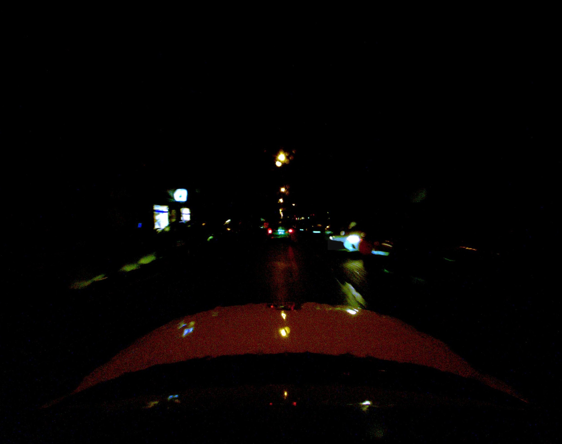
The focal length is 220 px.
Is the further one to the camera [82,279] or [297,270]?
[297,270]

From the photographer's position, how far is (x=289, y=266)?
7674mm

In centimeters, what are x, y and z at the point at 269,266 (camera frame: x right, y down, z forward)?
(-41, 153, 768)

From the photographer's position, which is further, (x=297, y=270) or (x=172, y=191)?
(x=172, y=191)

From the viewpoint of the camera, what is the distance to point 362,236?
24.7ft

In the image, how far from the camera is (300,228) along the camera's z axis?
2312 cm

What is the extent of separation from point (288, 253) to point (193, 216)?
1272 cm

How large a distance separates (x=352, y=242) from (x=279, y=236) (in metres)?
8.35

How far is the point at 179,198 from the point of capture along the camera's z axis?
53.8 feet

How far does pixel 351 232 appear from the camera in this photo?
957 centimetres

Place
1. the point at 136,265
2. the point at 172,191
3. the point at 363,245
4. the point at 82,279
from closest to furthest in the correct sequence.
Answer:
the point at 82,279
the point at 136,265
the point at 363,245
the point at 172,191

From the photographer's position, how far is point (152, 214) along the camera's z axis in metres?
13.5

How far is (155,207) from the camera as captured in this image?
14043 mm

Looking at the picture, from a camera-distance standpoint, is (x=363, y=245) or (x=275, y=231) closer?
(x=363, y=245)

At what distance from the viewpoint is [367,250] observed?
23.6 ft

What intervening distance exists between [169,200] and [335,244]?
40.4 feet

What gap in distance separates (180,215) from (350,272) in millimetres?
14998

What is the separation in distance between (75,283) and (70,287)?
105 millimetres

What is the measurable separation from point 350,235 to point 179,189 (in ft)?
46.2

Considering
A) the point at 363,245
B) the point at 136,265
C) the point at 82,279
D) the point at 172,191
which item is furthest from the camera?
the point at 172,191

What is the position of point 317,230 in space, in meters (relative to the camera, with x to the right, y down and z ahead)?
(2.57, 0.59, 15.36)

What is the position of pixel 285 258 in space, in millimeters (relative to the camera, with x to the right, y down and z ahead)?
(203, 1520, 9250)

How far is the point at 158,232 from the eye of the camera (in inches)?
306
